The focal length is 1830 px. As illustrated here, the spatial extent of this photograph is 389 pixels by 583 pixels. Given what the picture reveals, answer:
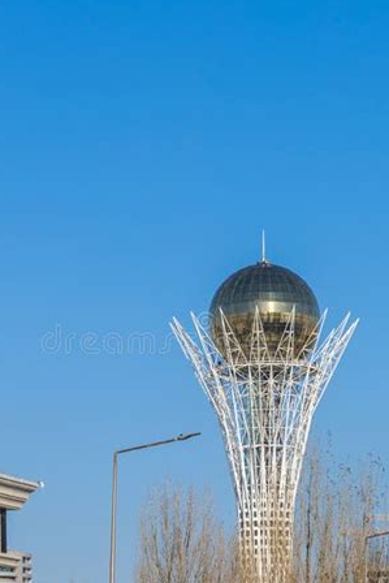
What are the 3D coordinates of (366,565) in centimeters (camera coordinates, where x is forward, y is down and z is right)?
(6812, 1021, 640)

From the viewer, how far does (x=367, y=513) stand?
239ft

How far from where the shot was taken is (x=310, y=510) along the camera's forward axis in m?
71.6

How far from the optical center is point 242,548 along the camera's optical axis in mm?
67416

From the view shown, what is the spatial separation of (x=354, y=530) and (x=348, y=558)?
2.18 metres

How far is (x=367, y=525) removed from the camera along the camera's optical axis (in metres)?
72.0

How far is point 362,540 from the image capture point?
7014 cm

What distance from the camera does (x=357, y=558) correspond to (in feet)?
228

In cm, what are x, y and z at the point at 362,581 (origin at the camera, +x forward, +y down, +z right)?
(6873, 1089, 632)

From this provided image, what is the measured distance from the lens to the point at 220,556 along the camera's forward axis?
59.5 meters

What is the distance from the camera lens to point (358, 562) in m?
69.5

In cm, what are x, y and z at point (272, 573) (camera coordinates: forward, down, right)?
(6792, 1048, 291)

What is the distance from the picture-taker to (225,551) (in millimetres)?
60231
